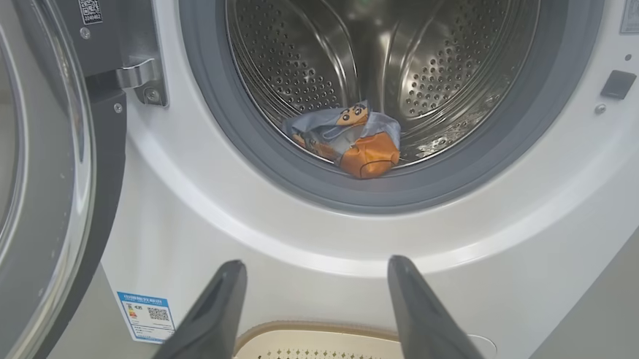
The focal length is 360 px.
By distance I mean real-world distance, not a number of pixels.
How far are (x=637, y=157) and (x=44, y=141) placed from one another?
0.450m

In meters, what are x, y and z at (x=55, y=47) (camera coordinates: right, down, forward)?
(-0.150, -0.075, 0.206)

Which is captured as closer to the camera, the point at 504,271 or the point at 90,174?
the point at 90,174

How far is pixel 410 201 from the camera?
35.7 cm

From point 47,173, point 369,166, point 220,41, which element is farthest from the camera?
point 369,166

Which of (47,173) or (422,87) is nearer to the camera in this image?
(47,173)

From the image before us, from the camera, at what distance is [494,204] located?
13.87 inches

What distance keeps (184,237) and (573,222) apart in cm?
39.6

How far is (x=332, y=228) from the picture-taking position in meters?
0.381

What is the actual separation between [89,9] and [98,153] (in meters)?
0.093

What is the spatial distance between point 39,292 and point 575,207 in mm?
445

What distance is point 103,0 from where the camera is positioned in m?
0.234

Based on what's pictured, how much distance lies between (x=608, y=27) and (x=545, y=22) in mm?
45

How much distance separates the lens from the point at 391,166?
401 mm

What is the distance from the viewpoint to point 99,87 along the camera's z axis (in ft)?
0.841

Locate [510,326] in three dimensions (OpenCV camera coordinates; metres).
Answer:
(0.241, 0.186, 0.428)

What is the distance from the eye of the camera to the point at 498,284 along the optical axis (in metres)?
0.388

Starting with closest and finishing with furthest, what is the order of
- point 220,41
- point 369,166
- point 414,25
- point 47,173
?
1. point 47,173
2. point 220,41
3. point 369,166
4. point 414,25

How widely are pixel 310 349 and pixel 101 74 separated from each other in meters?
0.368

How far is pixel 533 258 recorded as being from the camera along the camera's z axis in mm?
365

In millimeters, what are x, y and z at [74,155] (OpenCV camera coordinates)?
(-159, -15, 233)

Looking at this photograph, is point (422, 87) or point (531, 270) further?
point (422, 87)

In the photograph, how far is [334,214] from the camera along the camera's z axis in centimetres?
37.2
